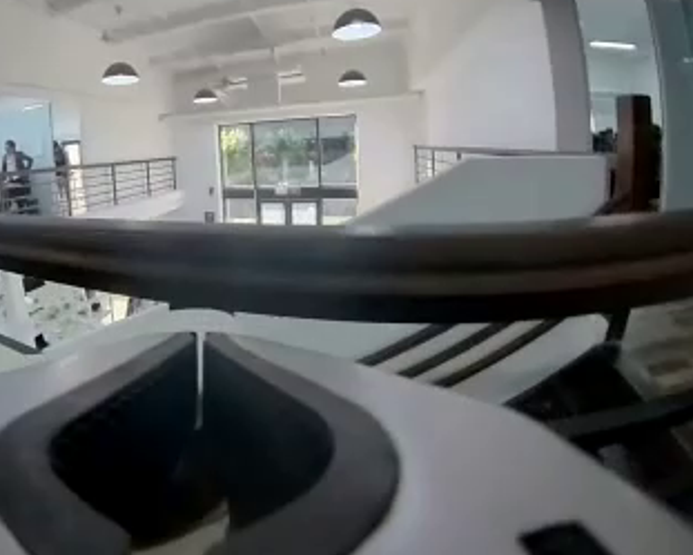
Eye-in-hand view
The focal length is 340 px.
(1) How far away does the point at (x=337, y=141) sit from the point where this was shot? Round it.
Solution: That's 5.68 metres.
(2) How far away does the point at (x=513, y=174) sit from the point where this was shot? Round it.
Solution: That's 1.77 metres.
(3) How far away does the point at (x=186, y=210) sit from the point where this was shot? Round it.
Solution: That's 5.62 metres.
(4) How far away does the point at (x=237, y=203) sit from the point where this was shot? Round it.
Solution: That's 5.86 metres.
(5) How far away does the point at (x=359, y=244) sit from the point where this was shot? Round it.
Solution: That's 0.28 metres.
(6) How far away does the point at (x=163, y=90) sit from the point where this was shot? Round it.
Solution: That's 4.81 metres.
